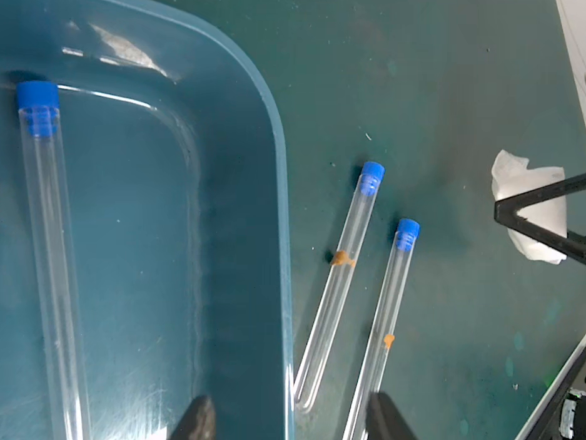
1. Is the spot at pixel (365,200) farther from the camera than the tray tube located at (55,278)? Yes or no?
yes
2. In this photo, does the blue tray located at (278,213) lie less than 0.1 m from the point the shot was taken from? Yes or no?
no
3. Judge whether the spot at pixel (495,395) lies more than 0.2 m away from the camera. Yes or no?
yes
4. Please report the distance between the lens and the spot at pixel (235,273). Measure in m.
0.199 m
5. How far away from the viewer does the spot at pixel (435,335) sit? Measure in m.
0.342 m
